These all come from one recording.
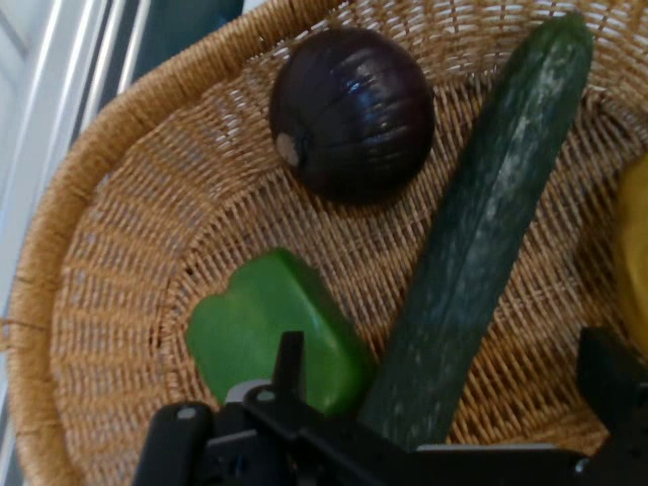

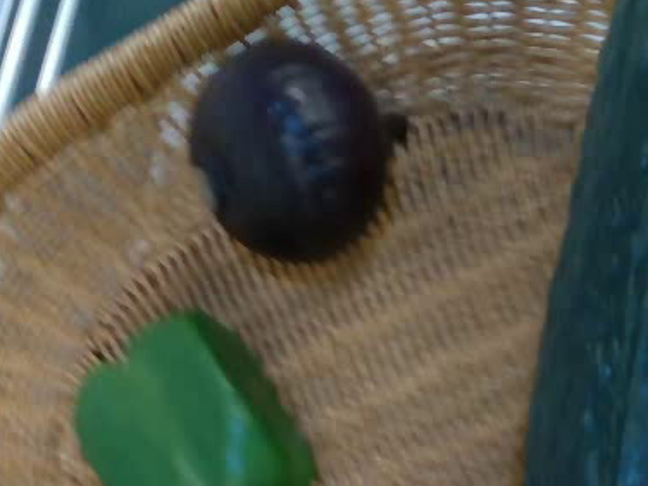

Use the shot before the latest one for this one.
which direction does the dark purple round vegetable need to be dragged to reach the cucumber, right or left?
right
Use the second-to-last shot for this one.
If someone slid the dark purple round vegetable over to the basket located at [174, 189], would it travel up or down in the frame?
down
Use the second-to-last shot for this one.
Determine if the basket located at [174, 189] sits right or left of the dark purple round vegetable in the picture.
left
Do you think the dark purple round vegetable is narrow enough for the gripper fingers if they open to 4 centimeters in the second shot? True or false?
false
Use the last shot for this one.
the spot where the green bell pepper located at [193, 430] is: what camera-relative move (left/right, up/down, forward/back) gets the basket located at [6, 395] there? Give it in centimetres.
9.5 centimeters to the right, 1.0 centimeters down and 8.0 centimeters back
